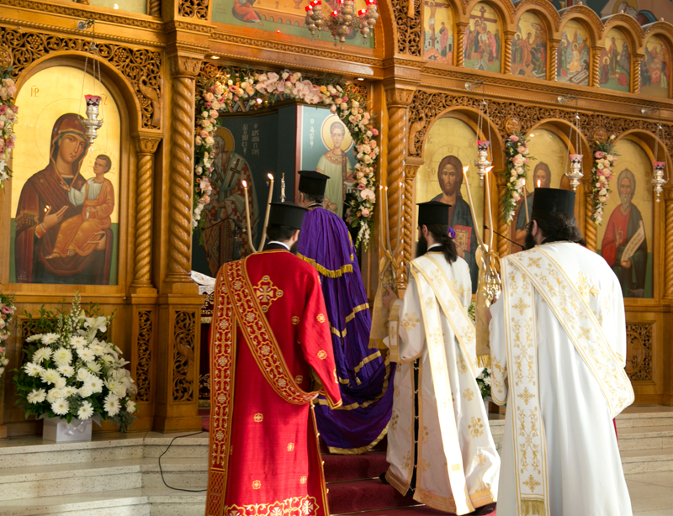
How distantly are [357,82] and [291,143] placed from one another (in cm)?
173

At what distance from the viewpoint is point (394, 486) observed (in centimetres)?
646

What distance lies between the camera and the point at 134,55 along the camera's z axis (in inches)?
304

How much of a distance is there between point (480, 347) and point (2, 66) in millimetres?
4991

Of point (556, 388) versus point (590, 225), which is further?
point (590, 225)

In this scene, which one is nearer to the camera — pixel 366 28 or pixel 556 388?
pixel 556 388

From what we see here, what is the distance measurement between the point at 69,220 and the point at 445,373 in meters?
3.86

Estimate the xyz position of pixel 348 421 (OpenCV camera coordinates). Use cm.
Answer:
(11, 149, 711)

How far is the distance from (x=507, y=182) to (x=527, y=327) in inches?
220

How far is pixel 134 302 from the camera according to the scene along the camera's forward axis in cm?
755

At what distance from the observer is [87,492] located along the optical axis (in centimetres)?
621

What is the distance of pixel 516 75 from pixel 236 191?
13.9ft

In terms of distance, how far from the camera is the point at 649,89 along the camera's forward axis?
36.4 ft

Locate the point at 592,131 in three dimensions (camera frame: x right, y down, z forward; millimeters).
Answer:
(3439, -1700, 10484)

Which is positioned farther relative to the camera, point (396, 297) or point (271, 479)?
point (396, 297)

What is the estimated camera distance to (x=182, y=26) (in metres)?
7.70

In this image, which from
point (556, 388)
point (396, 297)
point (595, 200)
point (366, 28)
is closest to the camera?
point (556, 388)

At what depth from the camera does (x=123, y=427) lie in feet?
23.4

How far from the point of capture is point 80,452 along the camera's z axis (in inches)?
260

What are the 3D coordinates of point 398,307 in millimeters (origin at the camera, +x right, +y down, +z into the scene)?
(508, 404, 6410)

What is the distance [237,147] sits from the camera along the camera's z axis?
11.6 meters

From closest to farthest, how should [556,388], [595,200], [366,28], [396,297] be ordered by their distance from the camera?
[556,388]
[396,297]
[366,28]
[595,200]

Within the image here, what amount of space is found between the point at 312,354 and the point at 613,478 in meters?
1.86
